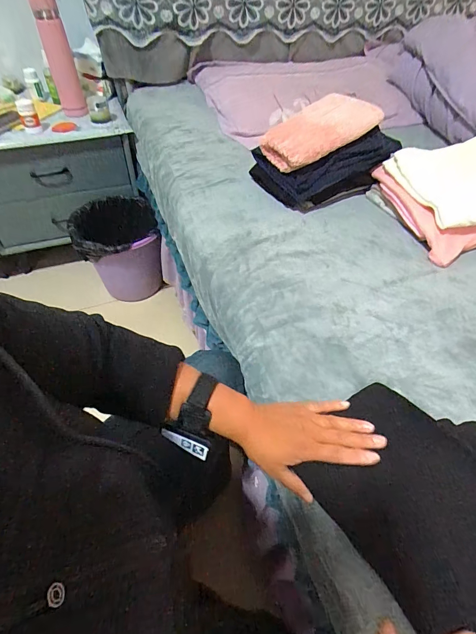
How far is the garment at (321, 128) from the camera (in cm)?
70.3
